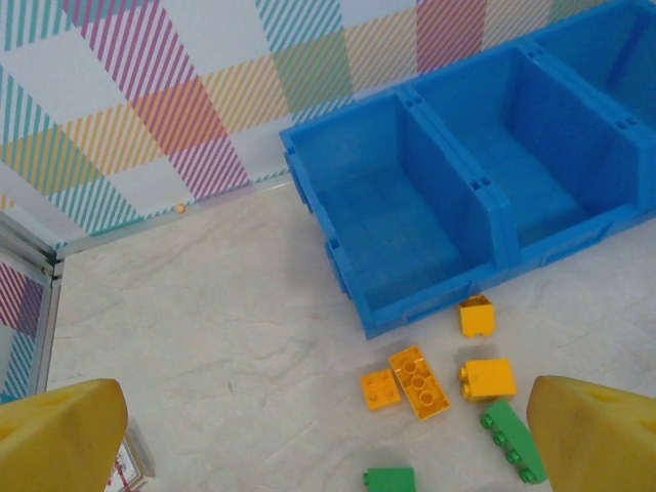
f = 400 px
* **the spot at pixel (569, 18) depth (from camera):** 18.4 in
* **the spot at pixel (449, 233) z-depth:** 18.1 in
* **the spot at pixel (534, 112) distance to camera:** 18.6 in
